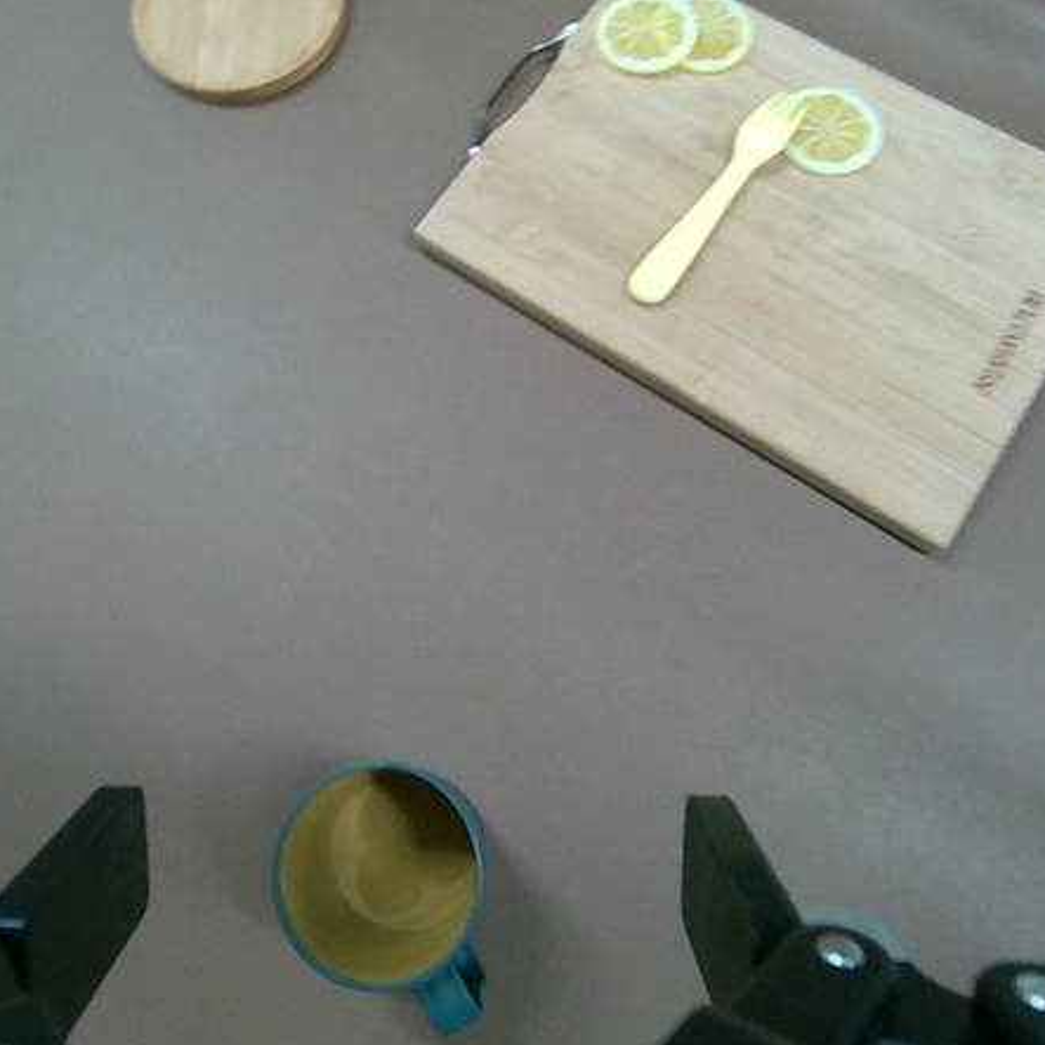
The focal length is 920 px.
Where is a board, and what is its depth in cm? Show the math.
Pixel: (784, 239)
Edges: (541, 81), (1043, 382)
Span in pixels = √((1043 - 541)² + (382 - 81)²) = 585 px
Physical span ≈ 32.4 cm
Distance = focal length × physical span / span in pixels = 920 × 32.4 / 585 = 51.0 cm
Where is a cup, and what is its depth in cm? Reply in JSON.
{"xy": [383, 892], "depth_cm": 42.1}
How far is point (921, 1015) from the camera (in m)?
0.100
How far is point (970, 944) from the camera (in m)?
0.413
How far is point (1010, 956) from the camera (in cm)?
41.0
